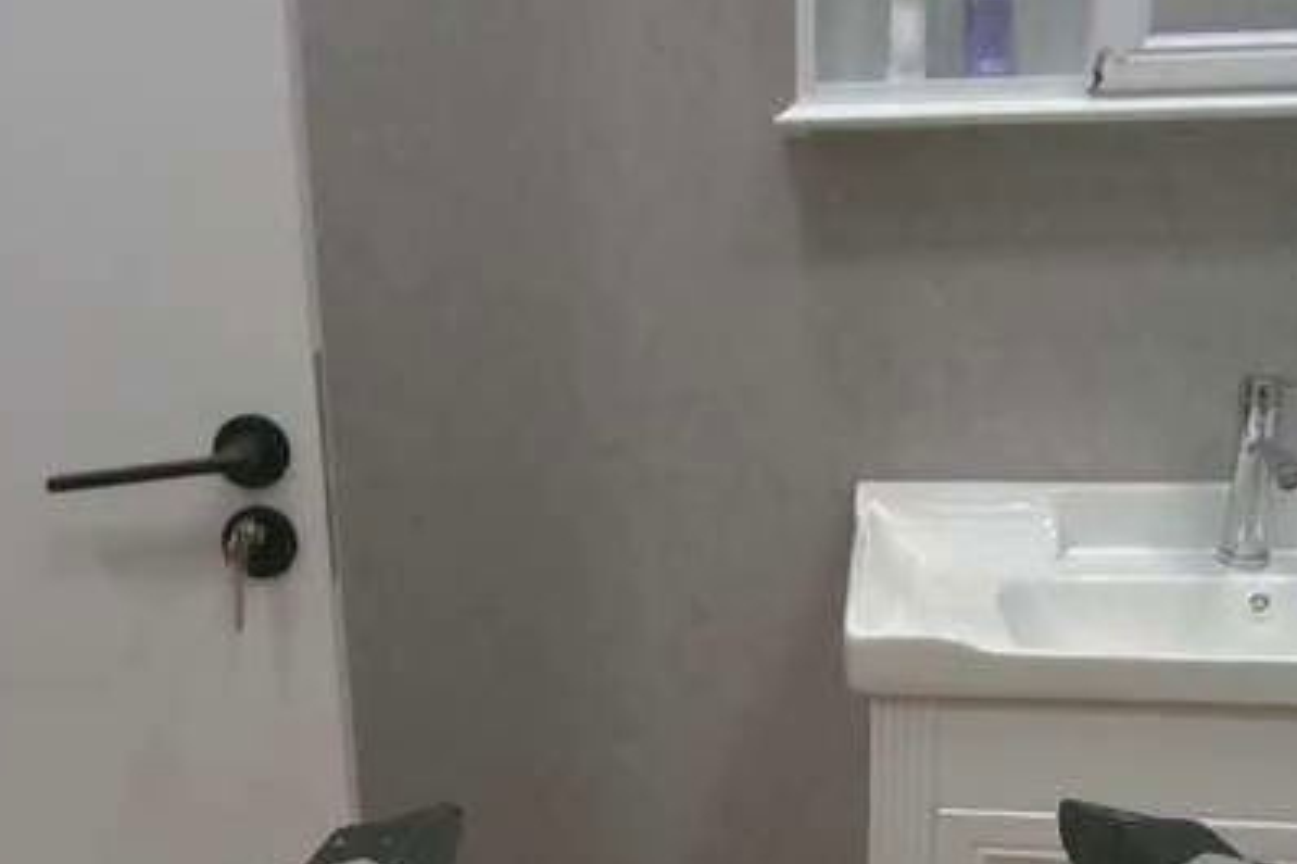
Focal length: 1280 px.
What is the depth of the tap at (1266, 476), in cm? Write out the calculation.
True size ≈ 18.9 cm
Opposite edges: (1252, 568), (1282, 381)
Size in pixels = √((1282 - 1252)² + (568 - 381)²) = 189 px
Distance from the camera = focal length · true size / size in pixels = 1280 · 18.9 / 189 = 128.0 cm
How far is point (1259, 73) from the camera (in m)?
1.14
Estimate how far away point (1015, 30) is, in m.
1.26
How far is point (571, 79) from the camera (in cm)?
133.8
